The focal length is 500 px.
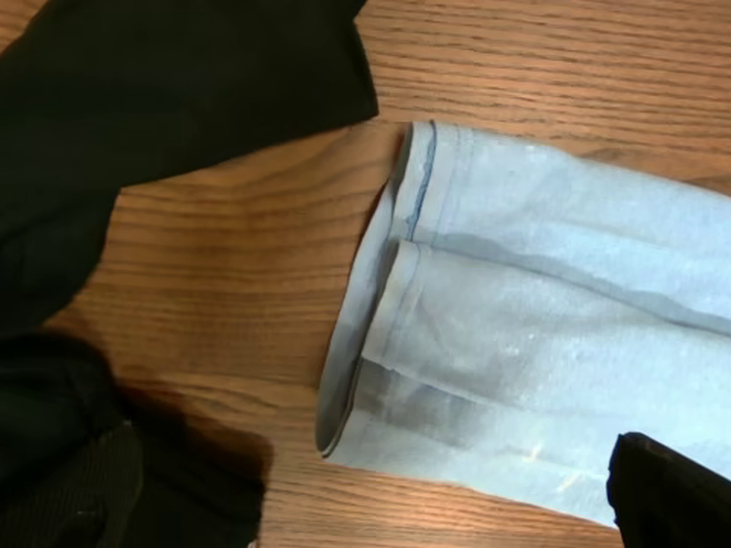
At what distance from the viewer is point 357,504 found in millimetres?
245

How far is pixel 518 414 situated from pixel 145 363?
173 millimetres

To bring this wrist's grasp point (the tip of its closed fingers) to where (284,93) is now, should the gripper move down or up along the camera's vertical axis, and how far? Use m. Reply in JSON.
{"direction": "up", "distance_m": 0.102}

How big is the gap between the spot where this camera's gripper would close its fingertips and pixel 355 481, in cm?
16.3

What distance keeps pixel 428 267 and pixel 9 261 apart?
0.178 meters

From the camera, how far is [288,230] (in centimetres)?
22.4

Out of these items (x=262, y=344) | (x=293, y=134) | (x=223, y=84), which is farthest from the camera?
(x=262, y=344)

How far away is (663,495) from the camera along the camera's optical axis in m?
0.076

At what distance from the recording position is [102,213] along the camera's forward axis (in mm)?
220

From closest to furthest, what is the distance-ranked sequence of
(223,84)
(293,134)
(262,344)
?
(223,84)
(293,134)
(262,344)

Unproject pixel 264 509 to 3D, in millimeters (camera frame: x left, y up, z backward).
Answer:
(50, -117, -246)

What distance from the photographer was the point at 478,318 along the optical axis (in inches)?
8.26

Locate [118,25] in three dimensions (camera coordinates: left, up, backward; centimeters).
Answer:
(8.4, 8.5, -16.9)

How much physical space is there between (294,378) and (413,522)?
0.096 metres

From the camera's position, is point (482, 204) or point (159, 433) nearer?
point (482, 204)

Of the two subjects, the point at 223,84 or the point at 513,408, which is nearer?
the point at 223,84

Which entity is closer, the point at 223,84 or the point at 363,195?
the point at 223,84

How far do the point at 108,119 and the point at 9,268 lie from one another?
0.275ft

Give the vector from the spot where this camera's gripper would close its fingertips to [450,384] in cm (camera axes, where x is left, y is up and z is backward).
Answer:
(-3.5, -1.4, -11.9)

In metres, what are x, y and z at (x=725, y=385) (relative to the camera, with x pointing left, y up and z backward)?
(-0.158, -0.049, -0.211)

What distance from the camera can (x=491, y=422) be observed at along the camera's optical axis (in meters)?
0.218

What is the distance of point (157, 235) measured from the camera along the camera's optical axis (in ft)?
0.739

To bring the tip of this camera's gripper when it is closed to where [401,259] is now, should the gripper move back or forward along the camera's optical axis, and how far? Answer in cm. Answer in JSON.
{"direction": "forward", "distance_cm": 11.3}

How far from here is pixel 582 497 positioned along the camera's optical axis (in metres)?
0.231

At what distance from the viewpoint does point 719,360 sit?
210mm

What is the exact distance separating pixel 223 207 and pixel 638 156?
0.616 feet

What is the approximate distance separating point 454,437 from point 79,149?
0.644 feet
